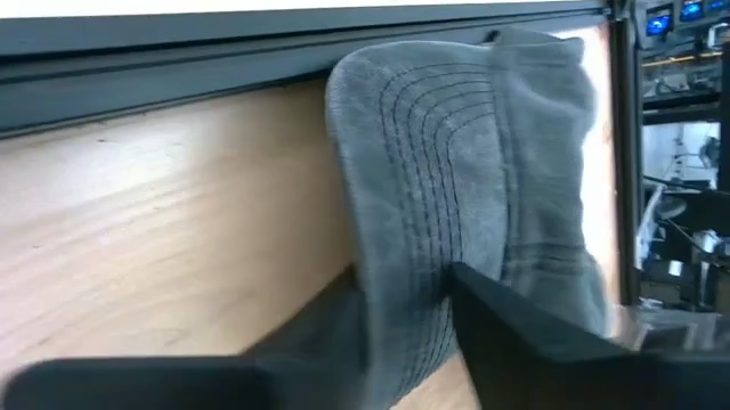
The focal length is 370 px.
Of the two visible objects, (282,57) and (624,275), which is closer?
(282,57)

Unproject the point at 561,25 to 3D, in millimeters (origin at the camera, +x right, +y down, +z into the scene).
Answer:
(154, -145, 290)

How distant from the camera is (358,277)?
93mm

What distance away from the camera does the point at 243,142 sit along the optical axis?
120mm

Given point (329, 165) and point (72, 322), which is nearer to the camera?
point (72, 322)

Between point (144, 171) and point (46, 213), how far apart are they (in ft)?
0.077

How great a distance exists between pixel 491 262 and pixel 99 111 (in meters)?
0.117

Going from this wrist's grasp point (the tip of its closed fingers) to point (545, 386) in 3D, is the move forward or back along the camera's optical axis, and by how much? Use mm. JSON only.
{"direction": "back", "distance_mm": 52}

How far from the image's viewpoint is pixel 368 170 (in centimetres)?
9.9

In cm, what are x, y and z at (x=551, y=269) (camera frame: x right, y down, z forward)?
(6.6, 2.2, 13.3)

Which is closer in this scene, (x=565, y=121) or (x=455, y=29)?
(x=565, y=121)

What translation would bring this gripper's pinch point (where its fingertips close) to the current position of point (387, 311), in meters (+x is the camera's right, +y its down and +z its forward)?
(-0.005, 0.008, -0.013)

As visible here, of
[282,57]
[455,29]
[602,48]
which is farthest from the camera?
[602,48]

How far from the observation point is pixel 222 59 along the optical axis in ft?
0.337

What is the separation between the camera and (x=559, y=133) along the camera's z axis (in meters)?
0.143

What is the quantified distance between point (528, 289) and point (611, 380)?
90 millimetres

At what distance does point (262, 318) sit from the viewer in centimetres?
12.7

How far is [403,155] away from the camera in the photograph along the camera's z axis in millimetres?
105

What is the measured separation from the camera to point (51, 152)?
87mm

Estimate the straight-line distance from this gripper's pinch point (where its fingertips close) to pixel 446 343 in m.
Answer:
0.026

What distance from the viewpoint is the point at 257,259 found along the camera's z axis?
0.409 feet

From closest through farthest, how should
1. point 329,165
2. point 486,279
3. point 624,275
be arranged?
1. point 486,279
2. point 329,165
3. point 624,275

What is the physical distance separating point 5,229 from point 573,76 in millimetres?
191

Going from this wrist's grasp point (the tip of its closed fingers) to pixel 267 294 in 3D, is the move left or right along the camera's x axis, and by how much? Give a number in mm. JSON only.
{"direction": "left", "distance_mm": 45}

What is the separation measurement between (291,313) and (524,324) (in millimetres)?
90

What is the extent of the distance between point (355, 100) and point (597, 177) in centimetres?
39.4

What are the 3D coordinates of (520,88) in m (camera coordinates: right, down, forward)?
(0.059, -0.046, 0.142)
